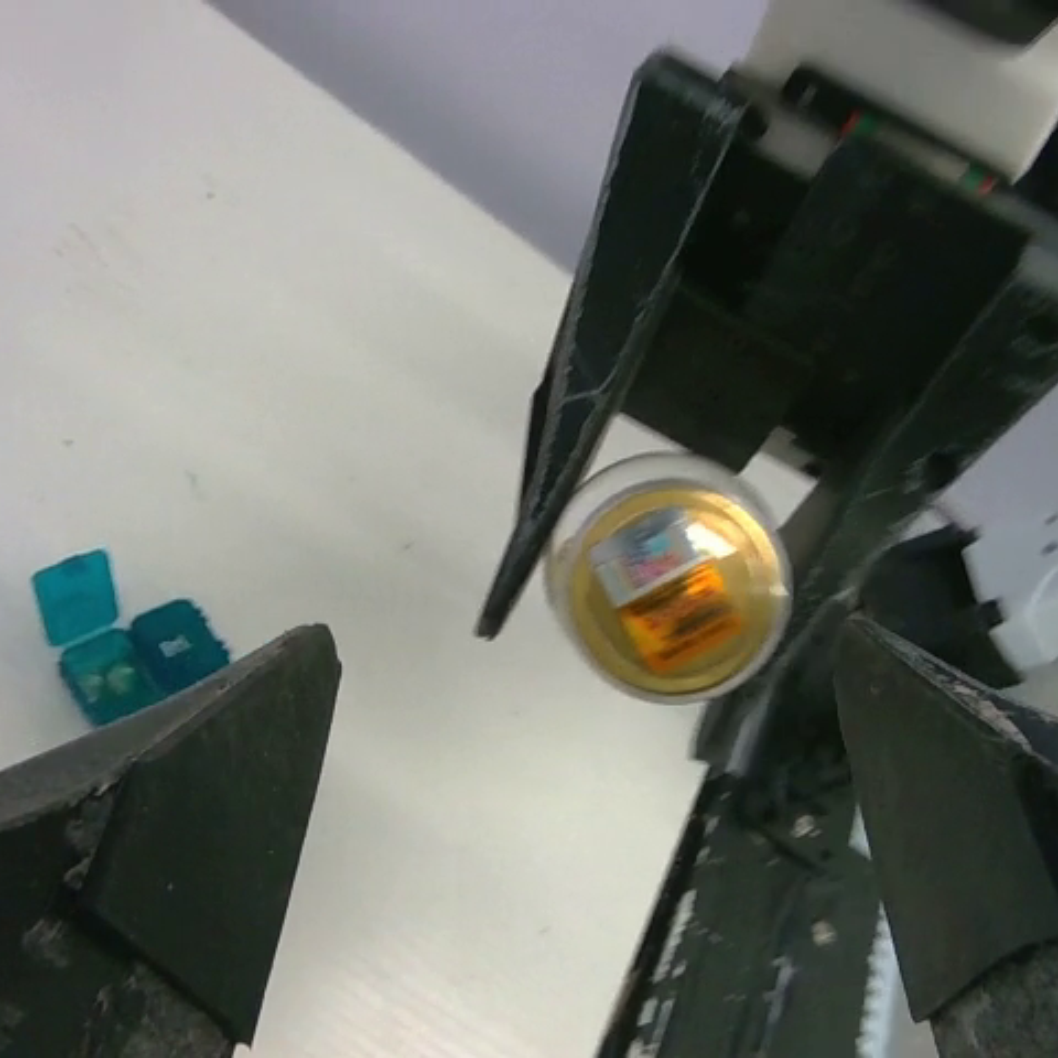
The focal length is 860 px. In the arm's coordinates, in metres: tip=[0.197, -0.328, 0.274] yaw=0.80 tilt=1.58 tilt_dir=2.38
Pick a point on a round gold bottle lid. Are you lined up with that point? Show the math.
Round gold bottle lid: at (666, 563)
Spot straight below the gripper: (581, 638)
Gap right in the picture ≈ 0.009 m
Gap up in the picture ≈ 0.009 m
Picture right, in the arm's axes = (cos(yaw), sin(yaw)) = (cos(0.80), sin(0.80)) = (0.697, 0.717)
Picture up, in the arm's axes = (-sin(yaw), cos(yaw)) = (-0.717, 0.697)
Move = gap right * picture right + gap up * picture up = 0.009 * (0.697, 0.717) + 0.009 * (-0.717, 0.697) = (0.000, 0.013) m
Goal = tip + move = (0.197, -0.328) + (0.000, 0.013) = (0.197, -0.315) m
Length of the move = sqrt(0.000^2 + 0.013^2) = 0.013 m
Lined up (within 0.02 m)? 0.013 < 0.02, so yes
